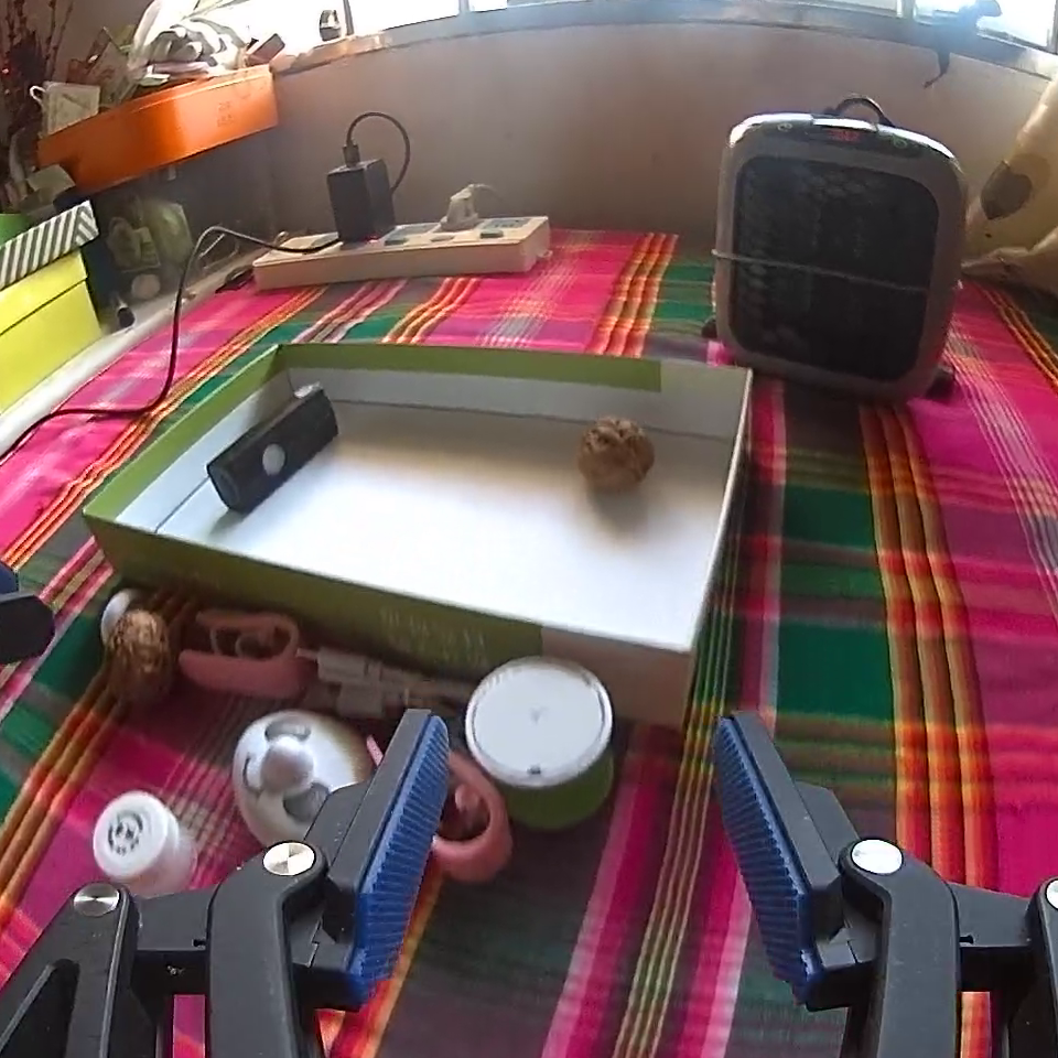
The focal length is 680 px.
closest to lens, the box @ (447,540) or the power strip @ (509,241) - the box
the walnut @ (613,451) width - 3 cm
